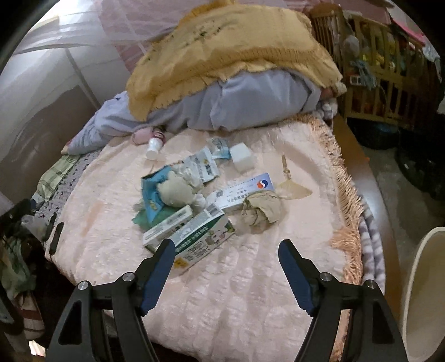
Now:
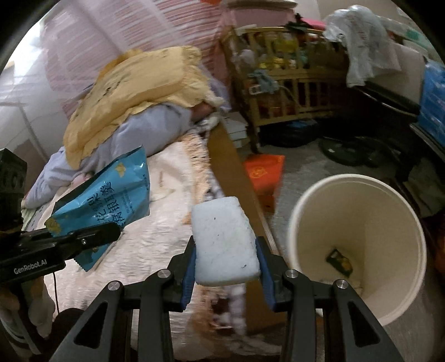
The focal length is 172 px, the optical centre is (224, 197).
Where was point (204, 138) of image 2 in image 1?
[330, 129]
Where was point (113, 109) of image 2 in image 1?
[213, 57]
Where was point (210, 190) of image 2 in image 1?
[364, 213]
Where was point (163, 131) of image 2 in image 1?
[286, 105]
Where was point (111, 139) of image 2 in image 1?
[204, 93]
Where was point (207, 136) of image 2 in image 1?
[332, 127]
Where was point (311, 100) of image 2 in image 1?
[399, 108]
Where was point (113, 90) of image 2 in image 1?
[212, 36]
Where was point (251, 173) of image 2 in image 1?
hidden
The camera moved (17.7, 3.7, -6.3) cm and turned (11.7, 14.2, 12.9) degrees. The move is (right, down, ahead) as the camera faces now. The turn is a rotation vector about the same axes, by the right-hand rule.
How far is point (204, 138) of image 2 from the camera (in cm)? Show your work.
Same point in image 1: (330, 129)
Lens distortion: too large to triangulate
Depth ~ 45.2 cm
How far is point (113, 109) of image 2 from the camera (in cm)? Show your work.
Same point in image 1: (213, 57)
Lens distortion: too large to triangulate
Depth ~ 40.8 cm
